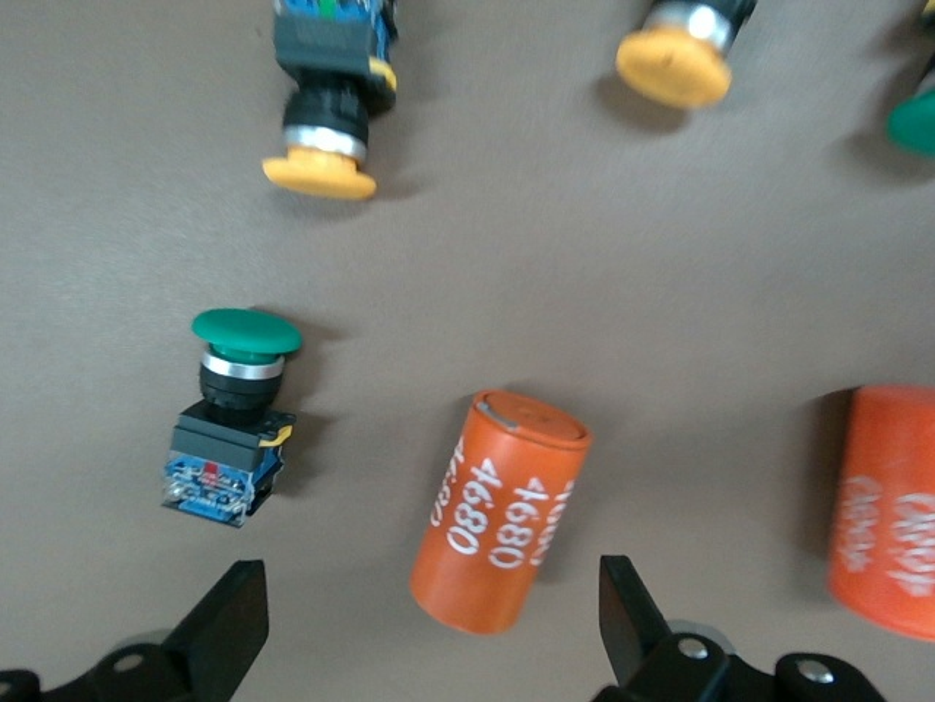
**Question:** Answer with one object name: which is closer to the gripper's fingertips, the orange cylinder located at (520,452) or the green cap located at (252,337)?
**Answer:** the orange cylinder

**Question:** Would you say the green button located at (910,127) sits to the right of the claw? Return a boolean.
**Answer:** true

**Question:** Gripper fingertips to the yellow button located at (677,69), straight line: more than 9 cm? Return a boolean.
**Answer:** true

